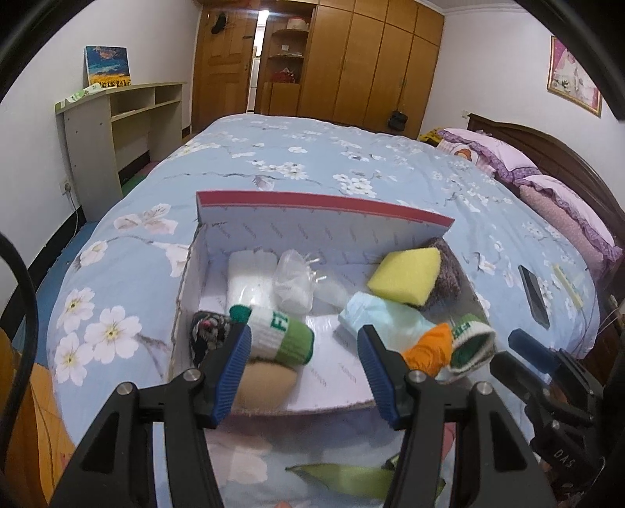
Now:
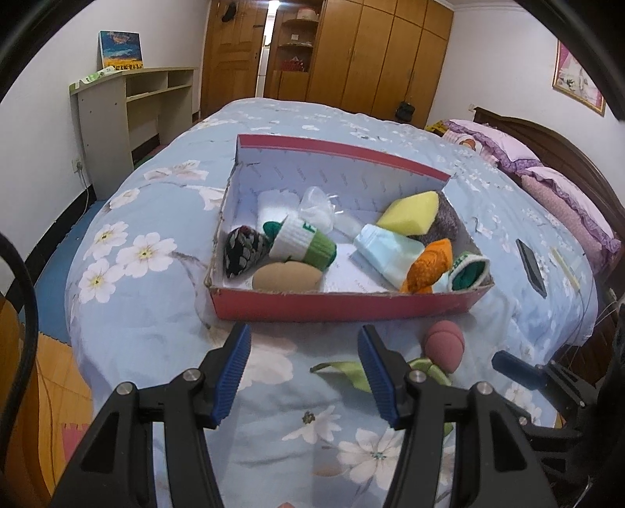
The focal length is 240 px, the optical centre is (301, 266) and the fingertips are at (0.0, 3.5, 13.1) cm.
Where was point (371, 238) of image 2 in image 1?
[359, 313]
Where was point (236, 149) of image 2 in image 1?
[198, 209]
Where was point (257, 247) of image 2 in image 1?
[223, 338]
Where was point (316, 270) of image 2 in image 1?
[290, 372]
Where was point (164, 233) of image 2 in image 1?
[129, 308]
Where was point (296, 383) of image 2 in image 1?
[271, 484]
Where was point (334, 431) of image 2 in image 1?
out of view
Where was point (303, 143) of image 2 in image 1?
[275, 197]
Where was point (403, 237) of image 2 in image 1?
[397, 306]
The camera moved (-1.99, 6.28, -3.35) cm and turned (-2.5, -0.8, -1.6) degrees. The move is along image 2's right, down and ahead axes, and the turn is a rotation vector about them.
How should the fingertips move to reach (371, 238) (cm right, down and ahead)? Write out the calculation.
Same point in image 1: (359, 313)
Lens distortion: small
With the camera's turn undone = (359, 313) rotated by (2.5, 0.8, 1.6) degrees = (361, 304)
Shift in y = 304 - 238 = 66 px
Pixels from centre = 304 - 266 = 38 px
Depth = (focal length * move down - pixels from centre * move ahead) / shift = (240 * 6.28 - 38 * (-3.35)) / 66 = (1507.2 - (-127.3)) / 66 = 1634.5 / 66 = 24.8 cm
Right of the camera ~ 7.5 cm
Down from the camera ~ -3.0 cm
Offset = (right, down, depth) - fingertips = (7.5, -3.0, 24.8) - (0.0, 3.5, 13.1) = (7.5, -6.5, 11.7) cm
Would closing now pinch that exact spot? no
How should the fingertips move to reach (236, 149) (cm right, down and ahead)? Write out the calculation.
Same point in image 1: (198, 209)
Lens distortion: too large to triangulate
Estimated depth ~ 23.1 cm
Right of the camera ~ -7.0 cm
Down from the camera ~ -12.6 cm
Offset = (right, down, depth) - fingertips = (-7.0, -12.6, 23.1) - (0.0, 3.5, 13.1) = (-7.0, -16.1, 10.0) cm
Would closing now pinch that exact spot? no
